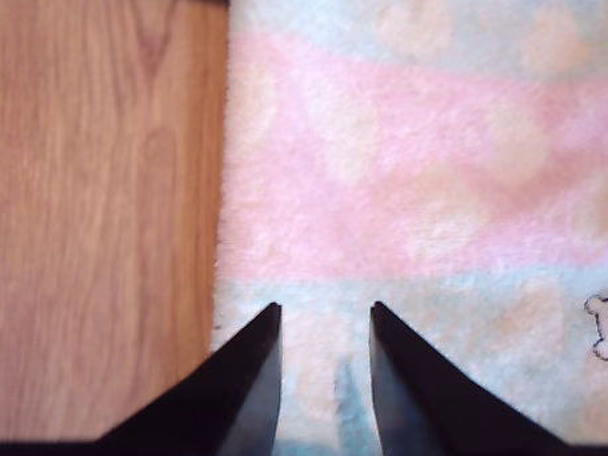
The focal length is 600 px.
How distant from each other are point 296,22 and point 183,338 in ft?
0.365

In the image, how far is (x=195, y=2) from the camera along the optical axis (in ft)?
0.671

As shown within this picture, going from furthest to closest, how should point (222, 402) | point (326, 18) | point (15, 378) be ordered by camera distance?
point (326, 18)
point (15, 378)
point (222, 402)

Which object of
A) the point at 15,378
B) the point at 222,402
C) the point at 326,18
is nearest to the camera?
the point at 222,402

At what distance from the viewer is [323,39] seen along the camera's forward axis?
21.0 centimetres

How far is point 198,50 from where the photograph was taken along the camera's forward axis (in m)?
0.203

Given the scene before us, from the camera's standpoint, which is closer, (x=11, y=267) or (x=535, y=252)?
(x=11, y=267)

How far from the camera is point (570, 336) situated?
0.234 meters

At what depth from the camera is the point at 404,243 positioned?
217 millimetres

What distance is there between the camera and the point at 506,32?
0.759 ft

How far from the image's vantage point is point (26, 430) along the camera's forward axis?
0.172m

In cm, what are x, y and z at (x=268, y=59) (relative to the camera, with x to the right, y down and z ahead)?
(-1.2, -5.7, 20.2)

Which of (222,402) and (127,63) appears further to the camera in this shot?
(127,63)

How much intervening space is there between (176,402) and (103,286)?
102 millimetres

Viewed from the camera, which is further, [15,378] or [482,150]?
[482,150]

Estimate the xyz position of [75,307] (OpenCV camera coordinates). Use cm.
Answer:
(-6.7, 2.3, 18.0)

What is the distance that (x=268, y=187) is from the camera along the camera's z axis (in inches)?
7.92

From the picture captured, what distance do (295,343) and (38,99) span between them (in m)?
0.110

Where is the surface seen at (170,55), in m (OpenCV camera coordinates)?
(-0.045, -0.057, 0.199)

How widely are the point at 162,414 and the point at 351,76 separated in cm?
15.6

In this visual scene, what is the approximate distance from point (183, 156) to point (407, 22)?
0.098 metres

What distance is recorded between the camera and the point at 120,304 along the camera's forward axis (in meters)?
0.184

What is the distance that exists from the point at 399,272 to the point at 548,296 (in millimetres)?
64
